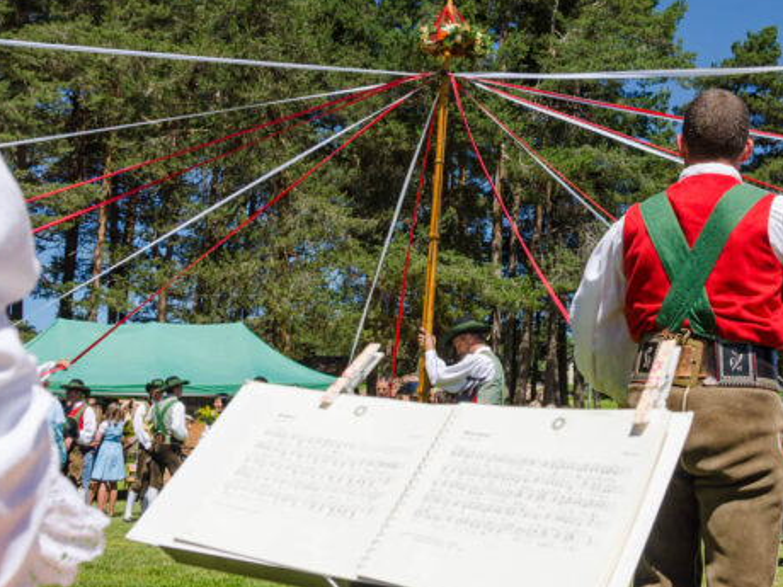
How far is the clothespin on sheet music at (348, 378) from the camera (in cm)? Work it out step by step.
Opposite edges: (380, 343), (323, 406)
Real size ≈ 21.7 cm
Size in pixels = √((380 − 323)² + (406 − 343)²) = 85 px
Focal length ≈ 1020 px
Depth = focal length × real size / size in pixels = 1020 × 21.7 / 85 = 260.4 cm
